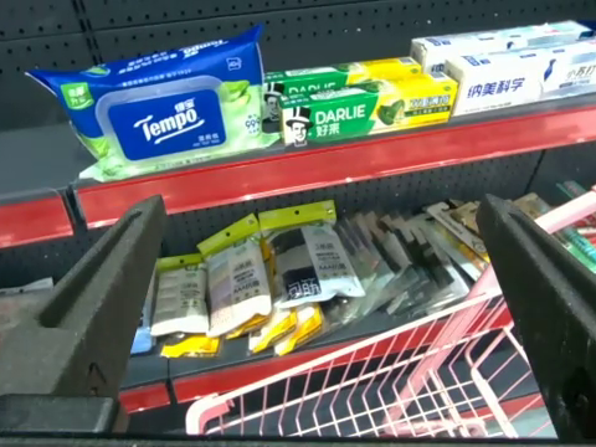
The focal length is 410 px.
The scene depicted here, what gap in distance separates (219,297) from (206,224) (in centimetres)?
16.7

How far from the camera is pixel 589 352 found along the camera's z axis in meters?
0.08

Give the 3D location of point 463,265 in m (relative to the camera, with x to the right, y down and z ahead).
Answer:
(0.338, 0.085, 0.837)

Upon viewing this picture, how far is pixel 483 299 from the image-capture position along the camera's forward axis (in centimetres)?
70.8

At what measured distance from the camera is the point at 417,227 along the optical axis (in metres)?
0.89

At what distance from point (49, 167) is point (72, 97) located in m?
0.11

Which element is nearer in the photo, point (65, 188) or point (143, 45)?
point (65, 188)

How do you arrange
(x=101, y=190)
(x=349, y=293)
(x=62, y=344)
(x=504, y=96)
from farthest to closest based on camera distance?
(x=349, y=293)
(x=504, y=96)
(x=101, y=190)
(x=62, y=344)

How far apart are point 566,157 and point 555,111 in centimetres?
53.6

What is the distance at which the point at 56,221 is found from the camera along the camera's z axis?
397 mm

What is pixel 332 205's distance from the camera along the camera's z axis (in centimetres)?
84.4

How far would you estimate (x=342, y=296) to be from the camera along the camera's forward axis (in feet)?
2.41

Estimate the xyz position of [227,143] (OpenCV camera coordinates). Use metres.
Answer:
(-0.072, -0.082, 0.414)

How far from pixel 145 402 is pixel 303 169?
532mm

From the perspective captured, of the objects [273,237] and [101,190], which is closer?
[101,190]

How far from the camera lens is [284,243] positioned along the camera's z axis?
0.78 meters

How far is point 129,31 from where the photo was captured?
1.879 ft

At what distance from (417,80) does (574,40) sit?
0.703ft

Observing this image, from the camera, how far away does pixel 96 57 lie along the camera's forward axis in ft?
1.90

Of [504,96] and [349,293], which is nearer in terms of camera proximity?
[504,96]

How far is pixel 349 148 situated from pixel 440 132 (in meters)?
0.11

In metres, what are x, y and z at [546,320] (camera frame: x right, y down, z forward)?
(0.058, 0.023, 0.096)

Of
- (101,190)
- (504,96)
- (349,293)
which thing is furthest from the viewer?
(349,293)
